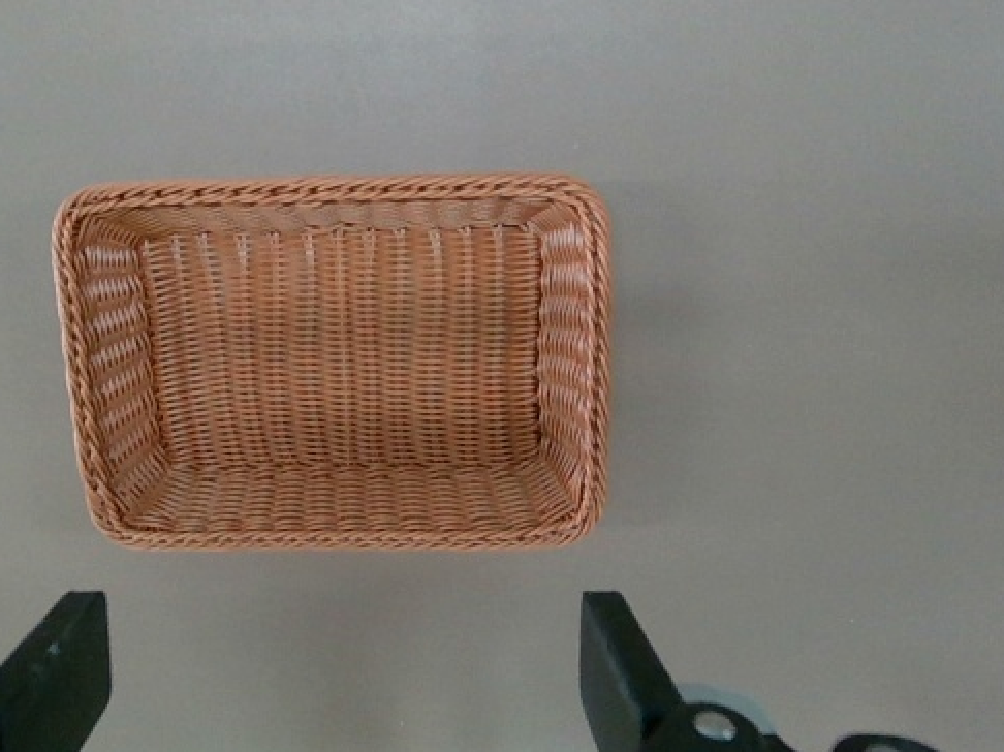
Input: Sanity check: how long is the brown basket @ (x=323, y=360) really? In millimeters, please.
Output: 337 mm.
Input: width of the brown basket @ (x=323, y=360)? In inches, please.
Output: 9.3 in.
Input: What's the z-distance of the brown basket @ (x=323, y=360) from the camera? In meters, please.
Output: 0.558 m.
